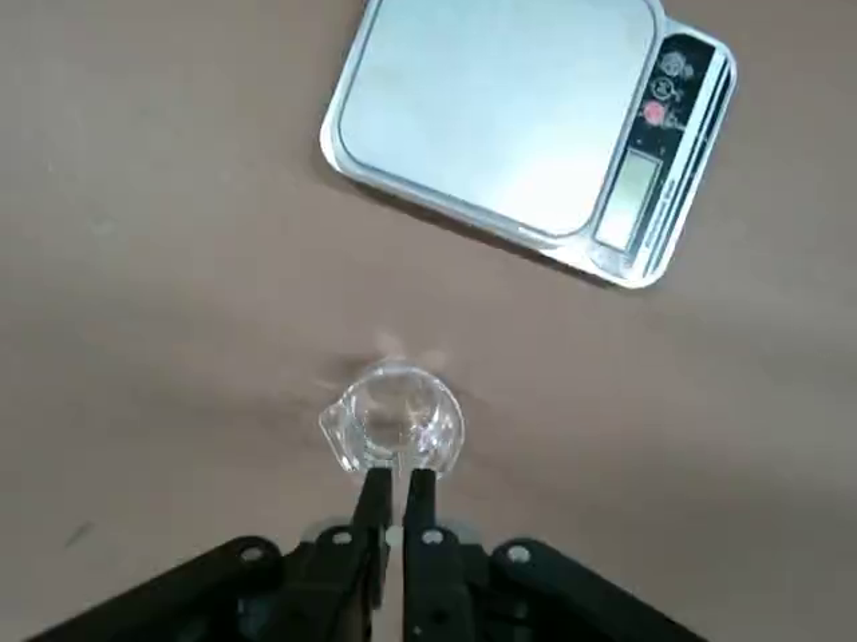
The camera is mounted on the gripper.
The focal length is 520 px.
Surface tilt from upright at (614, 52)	90°
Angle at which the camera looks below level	85°
